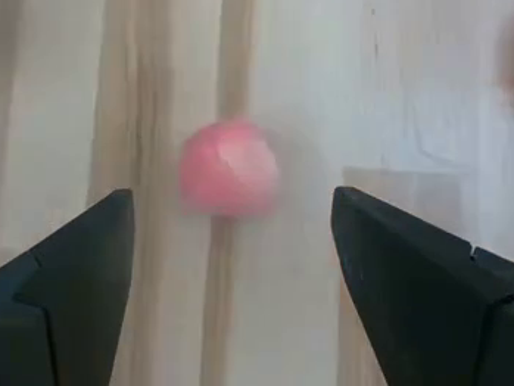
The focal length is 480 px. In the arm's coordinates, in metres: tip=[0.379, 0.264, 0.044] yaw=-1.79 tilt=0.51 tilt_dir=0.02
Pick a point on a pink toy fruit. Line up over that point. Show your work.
Pink toy fruit: at (229, 168)
Spot straight below the gripper: (238, 201)
Offset right in the image ≈ -0.003 m
Offset up in the image ≈ 0.009 m
Image right, in the arm's axes = (cos(yaw), sin(yaw)) = (cos(-1.79), sin(-1.79)) = (-0.217, -0.976)
Image up, in the arm's axes = (-sin(yaw), cos(yaw)) = (0.976, -0.217)
Move = offset right × image right + offset up × image up = -0.003 × (-0.217, -0.976) + 0.009 × (0.976, -0.217) = (0.009, 0.001) m
New position = tip + move = (0.379, 0.264) + (0.009, 0.001) = (0.388, 0.265) m
Distance to move = √(0.009² + 0.001²) = 0.009 m
Already lined up (within 0.02 m)? 0.009 < 0.02, so yes
